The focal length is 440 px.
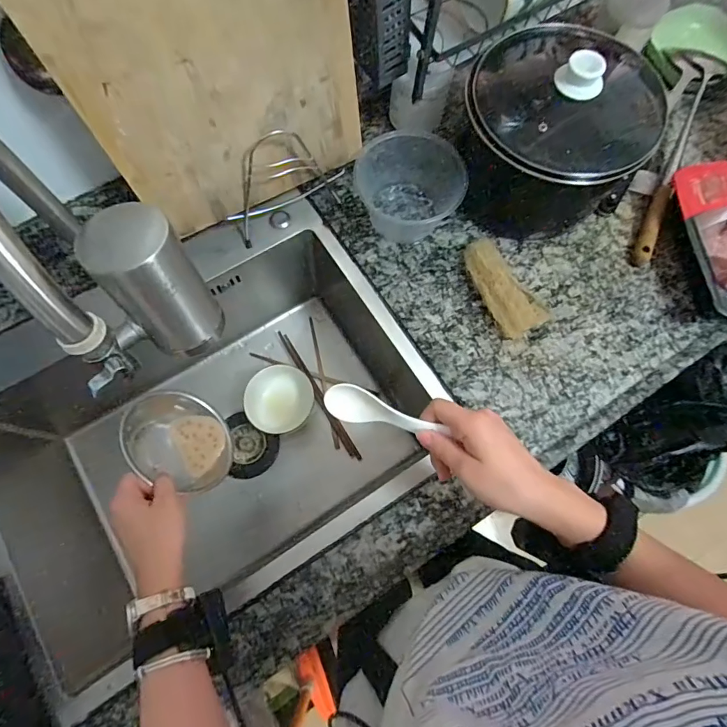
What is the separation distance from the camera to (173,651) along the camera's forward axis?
0.36 metres

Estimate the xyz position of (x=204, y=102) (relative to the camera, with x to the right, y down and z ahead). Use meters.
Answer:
(-0.161, -0.264, 0.437)

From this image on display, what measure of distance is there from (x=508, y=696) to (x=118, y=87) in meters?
0.57

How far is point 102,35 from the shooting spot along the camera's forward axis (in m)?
0.36

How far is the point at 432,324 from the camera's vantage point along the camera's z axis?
22.70 inches

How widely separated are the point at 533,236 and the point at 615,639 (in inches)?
19.36

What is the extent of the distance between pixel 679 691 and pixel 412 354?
1.320ft

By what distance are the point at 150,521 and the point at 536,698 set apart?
34.3cm

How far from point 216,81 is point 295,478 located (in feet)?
1.81

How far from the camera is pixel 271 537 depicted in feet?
2.23

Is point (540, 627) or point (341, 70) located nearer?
point (540, 627)

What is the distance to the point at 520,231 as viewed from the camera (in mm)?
611

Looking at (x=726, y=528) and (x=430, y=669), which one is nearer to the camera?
(x=430, y=669)

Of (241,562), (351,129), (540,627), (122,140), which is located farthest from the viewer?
(241,562)

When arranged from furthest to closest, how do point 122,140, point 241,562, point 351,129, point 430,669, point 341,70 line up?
point 241,562 → point 351,129 → point 341,70 → point 122,140 → point 430,669

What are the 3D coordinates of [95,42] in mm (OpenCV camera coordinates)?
(-224, -269, 361)

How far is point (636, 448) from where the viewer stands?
1.06 metres

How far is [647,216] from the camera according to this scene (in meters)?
0.60

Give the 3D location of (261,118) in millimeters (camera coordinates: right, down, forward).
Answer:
(-113, -271, 479)

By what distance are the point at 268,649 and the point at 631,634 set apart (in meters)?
0.36

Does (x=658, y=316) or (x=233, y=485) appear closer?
(x=658, y=316)

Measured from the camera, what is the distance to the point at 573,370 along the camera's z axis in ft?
1.82

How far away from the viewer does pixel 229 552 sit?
0.66m
